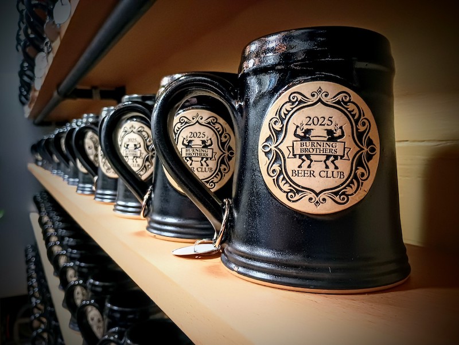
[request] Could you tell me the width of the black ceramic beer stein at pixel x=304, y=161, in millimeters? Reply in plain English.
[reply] The width across the black ceramic beer stein at pixel x=304, y=161 works out to 123 millimeters.
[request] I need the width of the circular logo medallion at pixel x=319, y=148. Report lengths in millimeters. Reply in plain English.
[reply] Edge to edge, the circular logo medallion at pixel x=319, y=148 spans 72 millimeters.
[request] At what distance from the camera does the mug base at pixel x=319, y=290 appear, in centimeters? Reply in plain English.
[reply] The z-distance from the camera to the mug base at pixel x=319, y=290 is 35.4 centimeters.
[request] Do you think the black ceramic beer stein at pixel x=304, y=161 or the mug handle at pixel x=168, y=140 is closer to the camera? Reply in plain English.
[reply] Weighing the black ceramic beer stein at pixel x=304, y=161 against the mug handle at pixel x=168, y=140 for camera distance, the nearer is the black ceramic beer stein.
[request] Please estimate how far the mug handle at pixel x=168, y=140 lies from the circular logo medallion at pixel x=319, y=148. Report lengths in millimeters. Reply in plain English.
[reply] The Euclidean distance from the mug handle at pixel x=168, y=140 to the circular logo medallion at pixel x=319, y=148 measures 107 millimeters.
